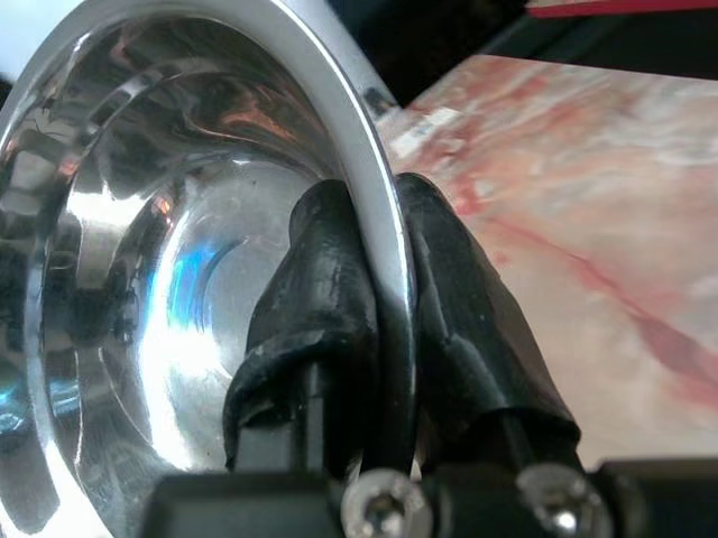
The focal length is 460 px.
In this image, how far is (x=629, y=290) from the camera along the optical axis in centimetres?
24.8

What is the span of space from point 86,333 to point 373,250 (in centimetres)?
12.6

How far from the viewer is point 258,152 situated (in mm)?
123

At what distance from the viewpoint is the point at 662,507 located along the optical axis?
5.4 centimetres

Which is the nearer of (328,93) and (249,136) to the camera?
(328,93)

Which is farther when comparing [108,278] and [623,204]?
[623,204]

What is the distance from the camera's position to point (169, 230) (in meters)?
0.14

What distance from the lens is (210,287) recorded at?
0.447ft

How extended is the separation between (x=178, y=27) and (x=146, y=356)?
3.91 inches

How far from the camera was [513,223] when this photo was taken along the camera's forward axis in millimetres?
366

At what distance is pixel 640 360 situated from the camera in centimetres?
21.7

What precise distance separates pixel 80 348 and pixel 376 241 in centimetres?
12.9

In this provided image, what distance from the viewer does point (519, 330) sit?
2.63 inches

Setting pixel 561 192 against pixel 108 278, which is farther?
pixel 561 192

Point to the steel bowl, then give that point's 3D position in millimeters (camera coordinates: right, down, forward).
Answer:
(146, 280), at (-68, 6, 146)

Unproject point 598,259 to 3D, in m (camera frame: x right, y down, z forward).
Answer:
(0.149, -0.002, 0.280)

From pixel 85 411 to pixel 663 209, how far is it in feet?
1.02

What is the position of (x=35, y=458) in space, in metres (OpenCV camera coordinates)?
(-0.098, 0.060, 0.138)
